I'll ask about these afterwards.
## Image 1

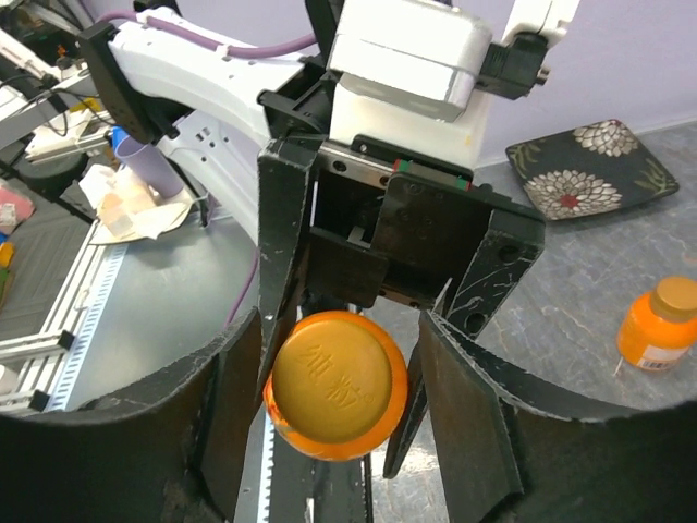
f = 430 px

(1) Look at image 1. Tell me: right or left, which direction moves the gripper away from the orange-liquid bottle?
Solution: left
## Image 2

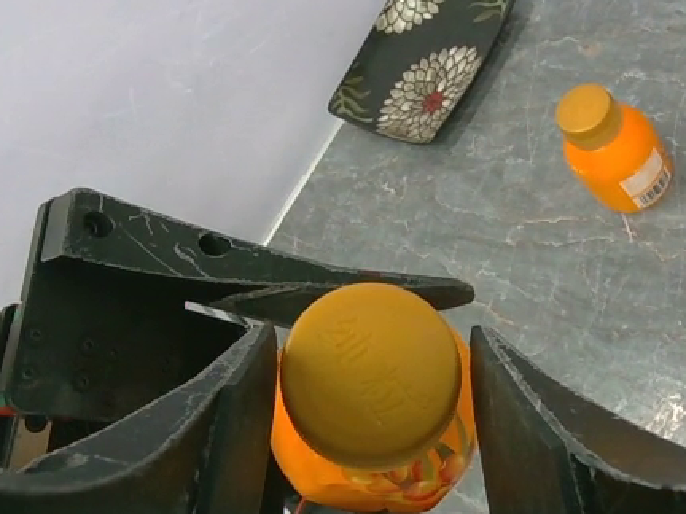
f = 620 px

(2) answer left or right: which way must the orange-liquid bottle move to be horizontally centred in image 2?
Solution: left
